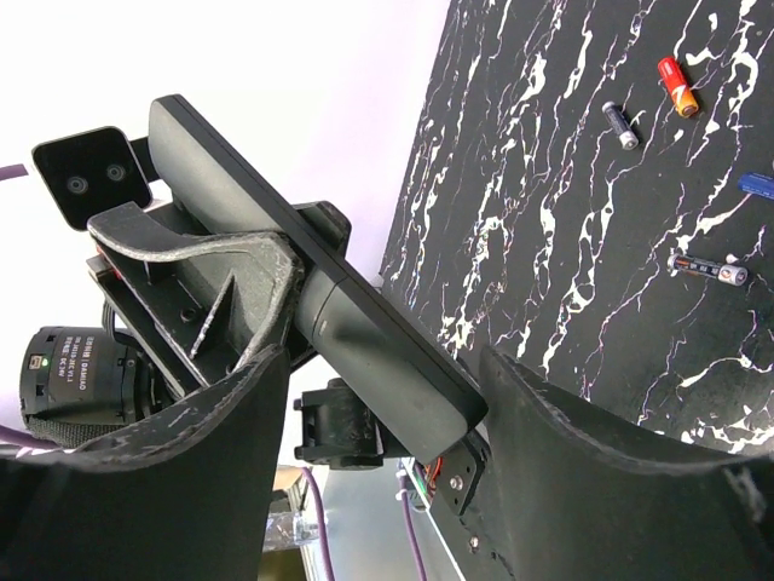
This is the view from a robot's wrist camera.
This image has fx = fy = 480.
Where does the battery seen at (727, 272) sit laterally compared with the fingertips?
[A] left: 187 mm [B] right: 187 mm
[B]
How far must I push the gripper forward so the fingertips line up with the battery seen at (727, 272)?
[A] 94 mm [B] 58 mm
[A]
